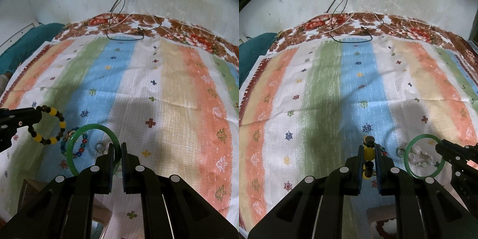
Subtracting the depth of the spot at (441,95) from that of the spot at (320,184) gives -8.4 in.
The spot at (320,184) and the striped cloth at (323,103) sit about 9.0 in from each other.
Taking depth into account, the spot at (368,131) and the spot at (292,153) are 6.9 in apart.
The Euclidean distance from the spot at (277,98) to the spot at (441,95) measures 20.2 in.
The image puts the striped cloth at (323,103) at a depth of 10.7 in.
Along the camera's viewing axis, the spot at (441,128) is 9.1 in out.
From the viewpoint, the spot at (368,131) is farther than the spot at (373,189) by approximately 2.2 in.
